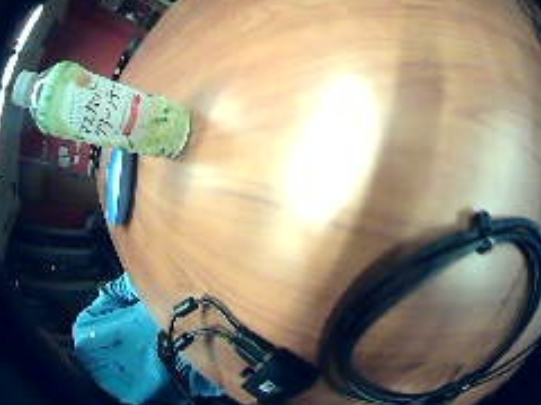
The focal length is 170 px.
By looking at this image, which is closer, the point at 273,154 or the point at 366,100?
the point at 366,100

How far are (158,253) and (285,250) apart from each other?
0.193m

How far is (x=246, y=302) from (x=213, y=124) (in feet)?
0.501

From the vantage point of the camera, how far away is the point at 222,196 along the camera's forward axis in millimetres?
133

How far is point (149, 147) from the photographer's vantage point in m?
0.139

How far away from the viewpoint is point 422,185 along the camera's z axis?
0.200 ft

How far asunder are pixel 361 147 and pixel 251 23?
0.181m

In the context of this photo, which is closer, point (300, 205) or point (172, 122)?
point (300, 205)

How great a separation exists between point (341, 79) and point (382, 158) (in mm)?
55

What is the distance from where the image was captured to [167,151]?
15.7 centimetres

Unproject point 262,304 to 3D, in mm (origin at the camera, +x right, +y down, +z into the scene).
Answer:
(-6, 75, 115)

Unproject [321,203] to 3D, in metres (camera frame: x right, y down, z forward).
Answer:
(0.027, 0.001, 0.090)

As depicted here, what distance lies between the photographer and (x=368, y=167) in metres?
0.075

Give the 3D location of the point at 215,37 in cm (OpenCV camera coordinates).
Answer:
(-7.8, -21.1, 15.0)

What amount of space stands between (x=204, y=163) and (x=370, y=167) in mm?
134

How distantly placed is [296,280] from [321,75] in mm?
130

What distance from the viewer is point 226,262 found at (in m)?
0.132

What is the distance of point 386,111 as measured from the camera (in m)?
0.067

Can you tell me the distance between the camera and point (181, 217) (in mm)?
168

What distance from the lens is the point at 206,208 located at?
14.4 cm

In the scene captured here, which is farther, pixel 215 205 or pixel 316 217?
pixel 215 205
